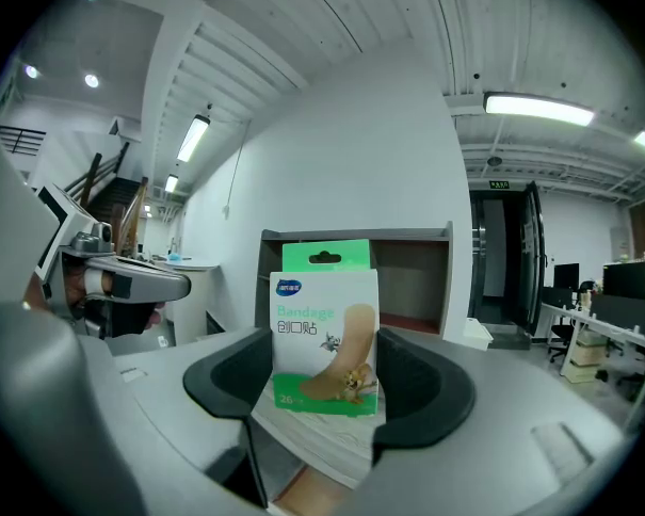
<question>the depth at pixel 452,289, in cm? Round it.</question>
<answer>45 cm</answer>
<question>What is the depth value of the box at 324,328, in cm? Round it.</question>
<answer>9 cm</answer>
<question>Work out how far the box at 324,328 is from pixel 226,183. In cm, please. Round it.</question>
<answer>212 cm</answer>
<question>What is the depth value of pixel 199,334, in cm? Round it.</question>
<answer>109 cm</answer>
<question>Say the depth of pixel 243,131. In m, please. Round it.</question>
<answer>1.58 m</answer>
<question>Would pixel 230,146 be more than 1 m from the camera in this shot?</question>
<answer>yes</answer>
